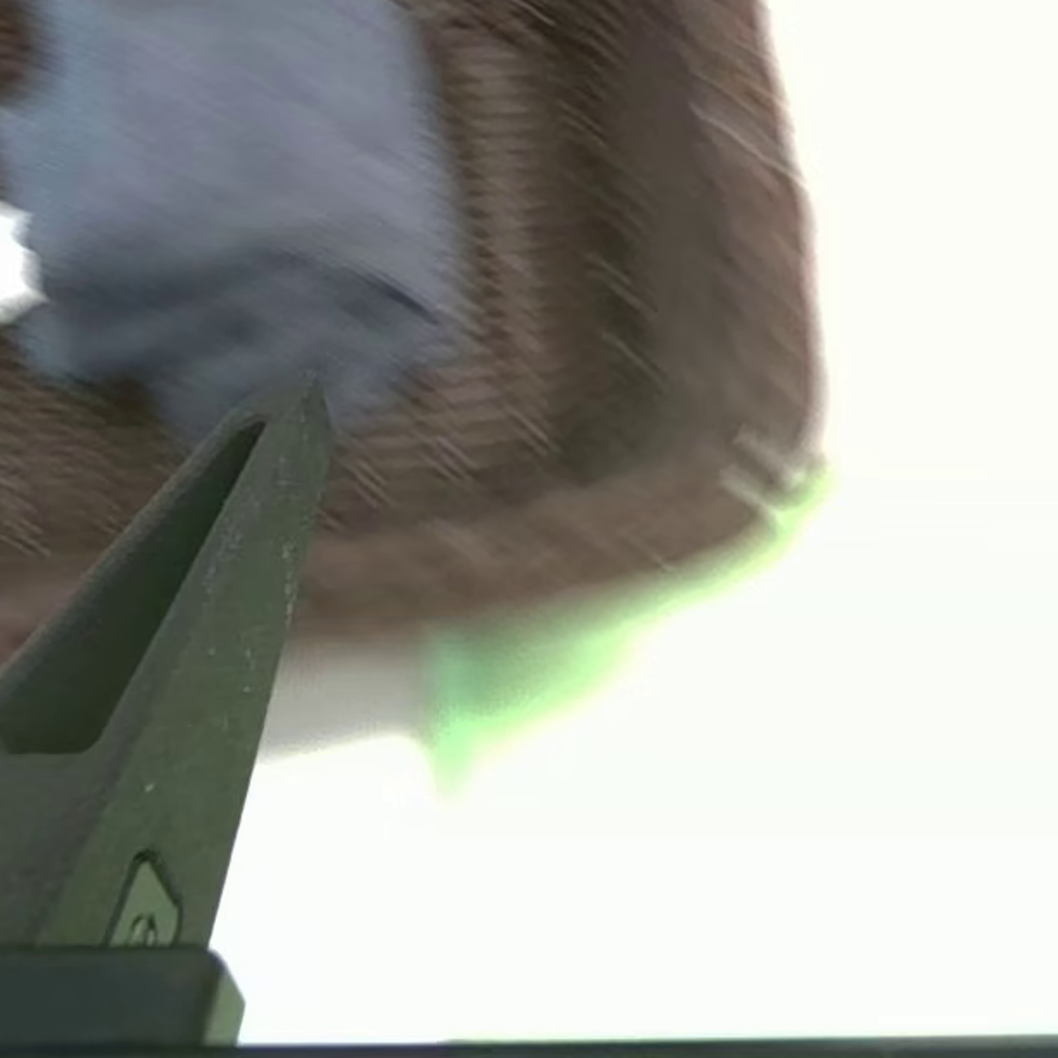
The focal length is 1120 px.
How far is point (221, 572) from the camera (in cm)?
8.9
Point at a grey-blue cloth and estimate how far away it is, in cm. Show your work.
Pixel: (216, 132)
Edges: (27, 236), (445, 155)
Span in pixels = √((445 - 27)² + (236 - 155)²) = 426 px
Actual span ≈ 9.7 cm
Depth = focal length × actual span / span in pixels = 1120 × 9.7 / 426 = 25.5 cm
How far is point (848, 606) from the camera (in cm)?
27.0
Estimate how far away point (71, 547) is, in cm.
27.8
